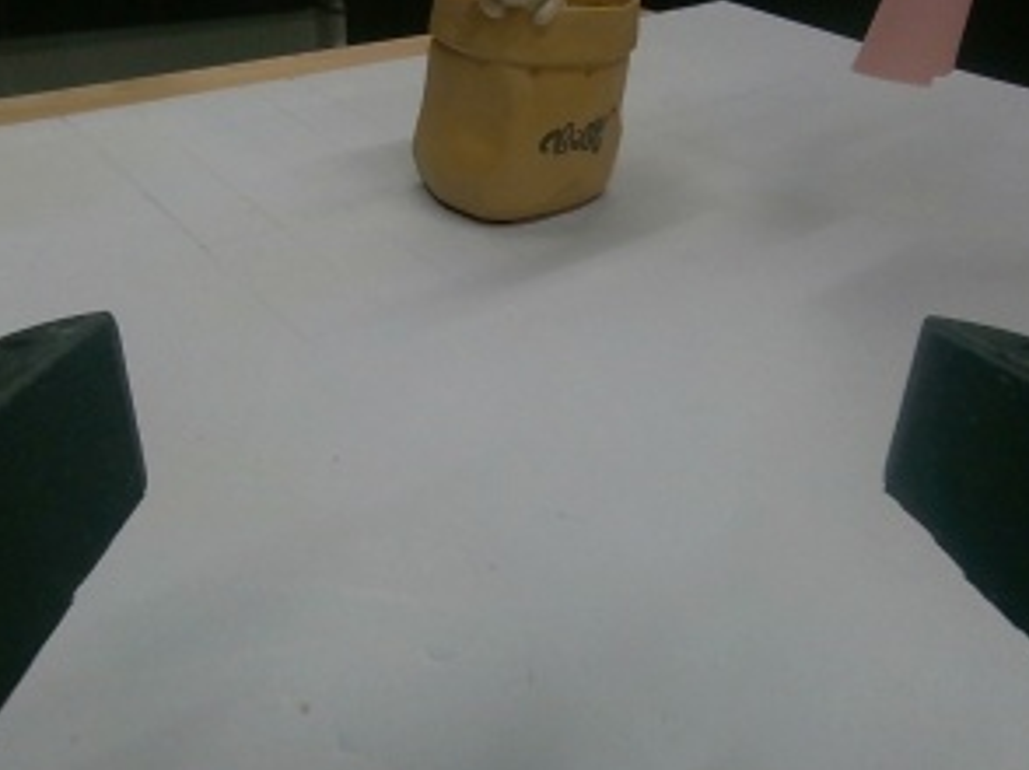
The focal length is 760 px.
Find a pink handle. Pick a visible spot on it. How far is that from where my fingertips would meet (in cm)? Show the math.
Where the fingertips would meet: at (511, 357), depth ≈ 10.8 cm
Pink handle: at (911, 47), depth ≈ 24.4 cm
Ahead = object depth - fingertip depth = 24.4 - 10.8 = 13.6 cm
Right of the fingertips ≈ 13.6 cm
Down from the fingertips ≈ -10.7 cm
Total distance = √(ahead² + right² + down²) = √(13.6² + 13.6² + (-10.7)²) = 22.0 cm
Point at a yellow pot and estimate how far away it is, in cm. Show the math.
Location: (523, 82)
Edge pixels: (429, 81), (616, 108)
Size in the image = √((616 - 429)² + (108 - 81)²) = 189 px
Physical size ≈ 7.1 cm
Depth = focal length × physical size / size in the image = 760 × 7.1 / 189 = 28.6 cm
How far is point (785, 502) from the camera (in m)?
0.19
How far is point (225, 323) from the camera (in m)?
0.23
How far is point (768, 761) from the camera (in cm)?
13.9
